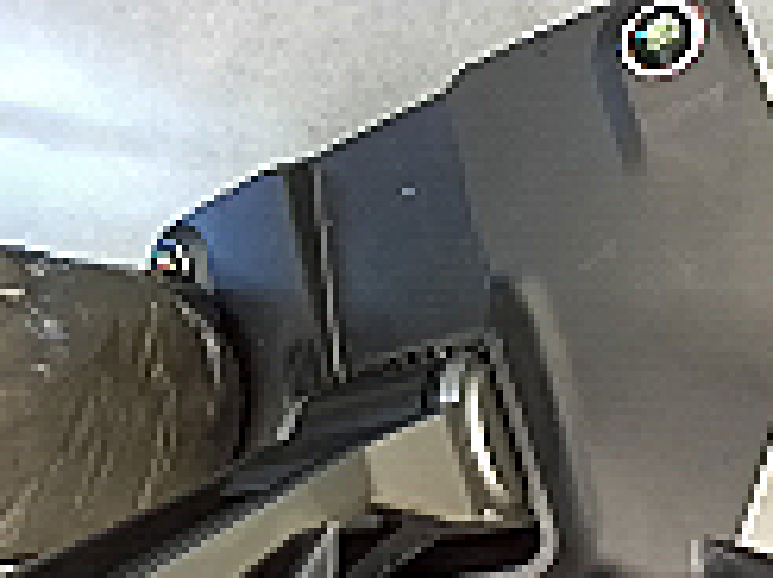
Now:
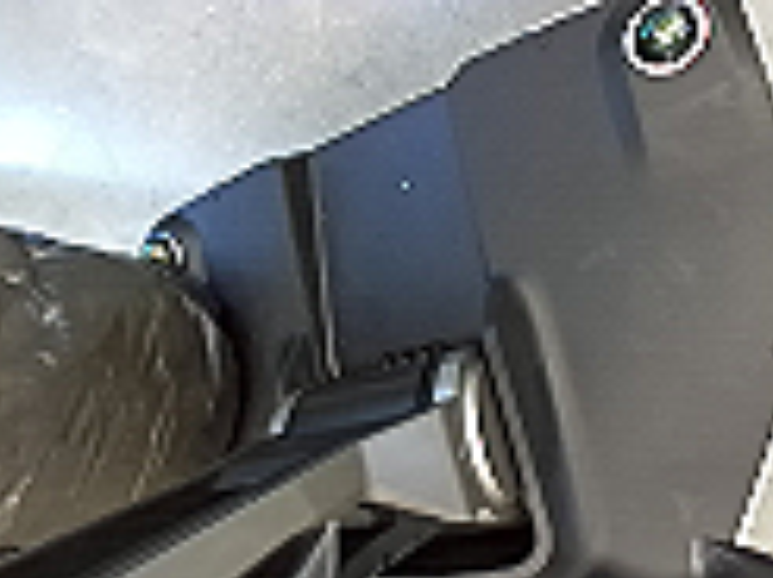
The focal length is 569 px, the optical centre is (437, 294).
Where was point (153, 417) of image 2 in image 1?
[155, 424]
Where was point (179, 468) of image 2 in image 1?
[185, 474]
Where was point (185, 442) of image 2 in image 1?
[189, 449]
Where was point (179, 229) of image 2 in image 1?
[185, 235]
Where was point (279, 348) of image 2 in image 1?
[285, 355]
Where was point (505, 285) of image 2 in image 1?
[506, 288]
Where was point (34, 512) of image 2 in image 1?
[41, 521]
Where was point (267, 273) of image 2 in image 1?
[272, 280]
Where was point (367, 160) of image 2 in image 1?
[370, 166]
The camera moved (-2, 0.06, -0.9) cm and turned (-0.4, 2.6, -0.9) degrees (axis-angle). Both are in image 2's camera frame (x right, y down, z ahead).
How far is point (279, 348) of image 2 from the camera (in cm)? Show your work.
Match in image 1: (285, 355)
Lens distortion: small
With the camera's turn undone = (285, 355) rotated by (0.4, -2.6, 0.9) degrees = (256, 349)
Shift in x = 256 - 279 = -23 px
Pixels from centre = 256 - 437 = -181 px
Depth = (focal length × move right - pixels from centre × move ahead) / shift = (569 × (-2) - (-181) × (-0.9)) / (-23) = (-1138 - 162.9) / (-23) = -1300.9 / (-23) = 56.6 cm
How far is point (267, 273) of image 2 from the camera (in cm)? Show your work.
Match in image 1: (272, 280)
Lens distortion: small
With the camera's turn undone = (272, 280) rotated by (0.4, -2.6, 0.9) degrees = (244, 273)
Shift in x = 244 - 267 = -23 px
Pixels from centre = 244 - 437 = -193 px
Depth = (focal length × move right - pixels from centre × move ahead) / shift = (569 × (-2) - (-193) × (-0.9)) / (-23) = (-1138 - 173.7) / (-23) = -1311.7 / (-23) = 57.0 cm
